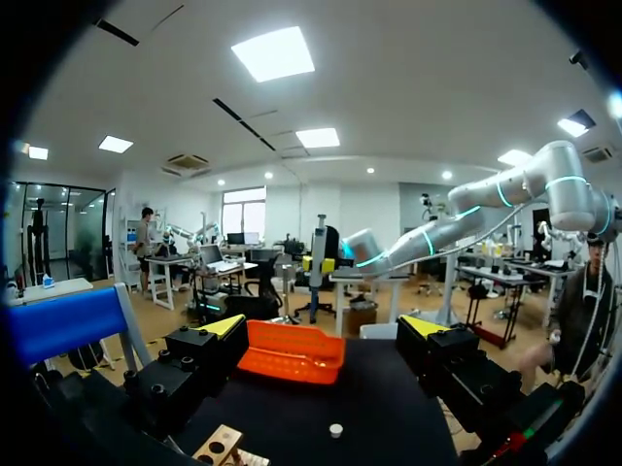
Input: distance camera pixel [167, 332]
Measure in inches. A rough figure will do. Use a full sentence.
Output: From the viewpoint of this photo, pixel [167, 332] is 67in away.
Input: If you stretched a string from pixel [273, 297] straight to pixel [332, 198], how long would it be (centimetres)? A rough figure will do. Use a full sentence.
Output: distance from pixel [273, 297] to pixel [332, 198] is roughly 391cm
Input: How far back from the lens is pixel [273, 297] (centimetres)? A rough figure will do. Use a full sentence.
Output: The estimated depth of pixel [273, 297] from the camera is 180cm.
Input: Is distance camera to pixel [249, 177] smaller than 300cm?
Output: No
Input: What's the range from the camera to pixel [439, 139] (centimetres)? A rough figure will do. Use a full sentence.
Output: From the lens, pixel [439, 139] is about 260cm away.
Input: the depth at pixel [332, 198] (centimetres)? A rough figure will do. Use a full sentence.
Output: The camera sees pixel [332, 198] at a depth of 526cm.
